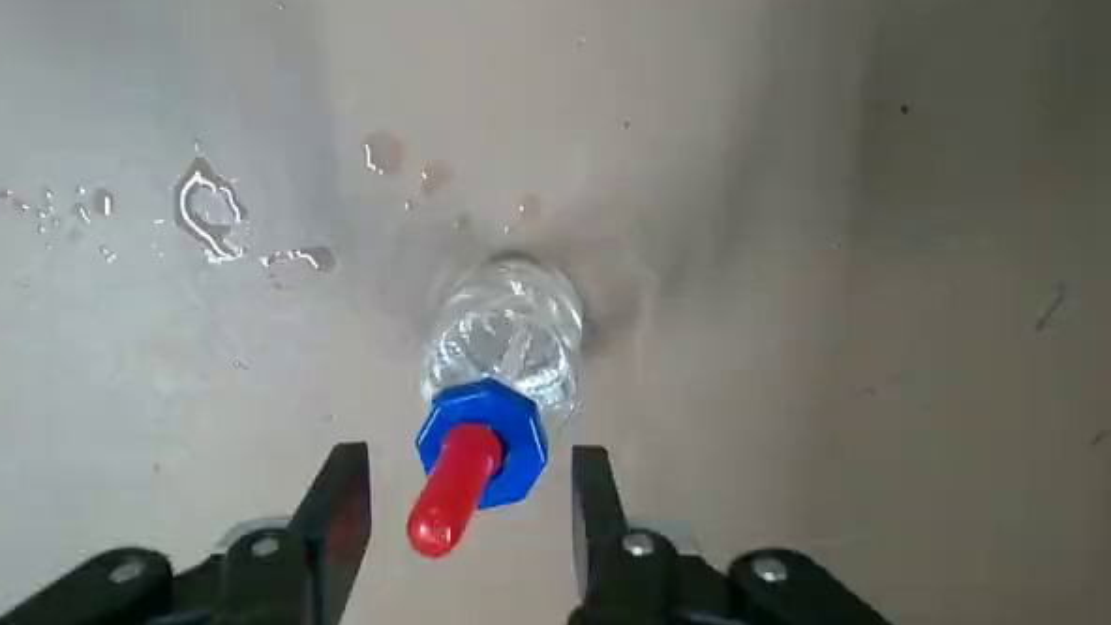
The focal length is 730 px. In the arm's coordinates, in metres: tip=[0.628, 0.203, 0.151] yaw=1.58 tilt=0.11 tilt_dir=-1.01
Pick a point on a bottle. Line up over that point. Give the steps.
Bottle: at (503, 346)
Where the gripper would land: (496, 398)
Offset right in the picture: about -0.001 m
Offset up in the picture: about 0.003 m
Picture right, in the arm's axes = (cos(yaw), sin(yaw)) = (cos(1.58), sin(1.58)) = (-0.009, 1.000)
Picture up, in the arm's axes = (-sin(yaw), cos(yaw)) = (-1.000, -0.009)
Move = offset right * picture right + offset up * picture up = -0.001 * (-0.009, 1.000) + 0.003 * (-1.000, -0.009) = (-0.003, -0.001) m
New position = tip + move = (0.628, 0.203) + (-0.003, -0.001) = (0.625, 0.202) m
Distance to move = sqrt((-0.003)^2 + (-0.001)^2) = 0.003 m
Lined up to begin with (within 0.02 m)? 0.003 < 0.02, so yes
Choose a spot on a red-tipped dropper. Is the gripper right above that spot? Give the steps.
Red-tipped dropper: at (466, 464)
Where the gripper would land: (496, 398)
Offset right in the picture: about -0.005 m
Offset up in the picture: about -0.009 m
Picture right, in the arm's axes = (cos(yaw), sin(yaw)) = (cos(1.58), sin(1.58)) = (-0.009, 1.000)
Picture up, in the arm's axes = (-sin(yaw), cos(yaw)) = (-1.000, -0.009)
Move = offset right * picture right + offset up * picture up = -0.005 * (-0.009, 1.000) + (-0.009) * (-1.000, -0.009) = (0.009, -0.005) m
New position = tip + move = (0.628, 0.203) + (0.009, -0.005) = (0.637, 0.198) m
Distance to move = sqrt(0.009^2 + (-0.005)^2) = 0.010 m
Lined up (within 0.02 m)? 0.010 < 0.02, so yes
